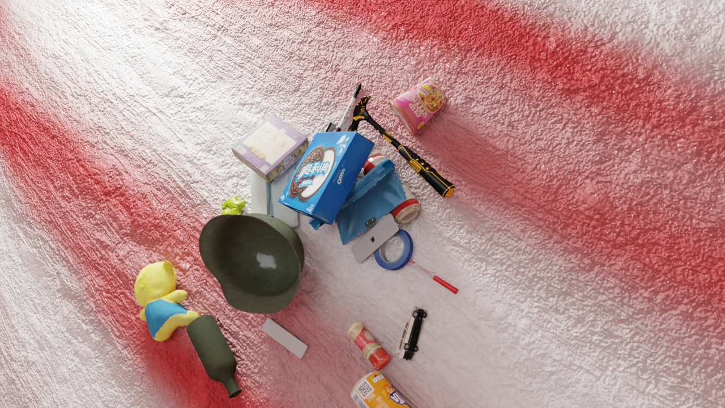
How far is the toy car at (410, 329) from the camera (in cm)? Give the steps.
Opposite edges: (419, 307), (405, 359)
Real size ≈ 11.2 cm
Apparent size = √((419 − 405)² + (359 − 307)²) = 54 px
Focal length ≈ 520 px
Distance = focal length × real size ÷ apparent size = 520 × 11.2 ÷ 54 = 107.9 cm
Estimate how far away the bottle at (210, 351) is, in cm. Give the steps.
Opposite edges: (197, 317), (236, 396)
Real size ≈ 21.0 cm
Apparent size = √((236 − 197)² + (396 − 317)²) = 88 px
Distance = focal length × real size ÷ apparent size = 520 × 21.0 ÷ 88 = 124.1 cm
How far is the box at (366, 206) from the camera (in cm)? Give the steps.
Opposite edges: (336, 225), (399, 177)
Real size ≈ 17.3 cm
Apparent size = √((399 − 336)² + (225 − 177)²) = 79 px
Distance = focal length × real size ÷ apparent size = 520 × 17.3 ÷ 79 = 113.9 cm
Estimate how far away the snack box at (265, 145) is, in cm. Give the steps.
Opposite edges: (250, 168), (292, 127)
Real size ≈ 14.9 cm
Apparent size = √((292 − 250)² + (168 − 127)²) = 59 px
Distance = focal length × real size ÷ apparent size = 520 × 14.9 ÷ 59 = 131.3 cm
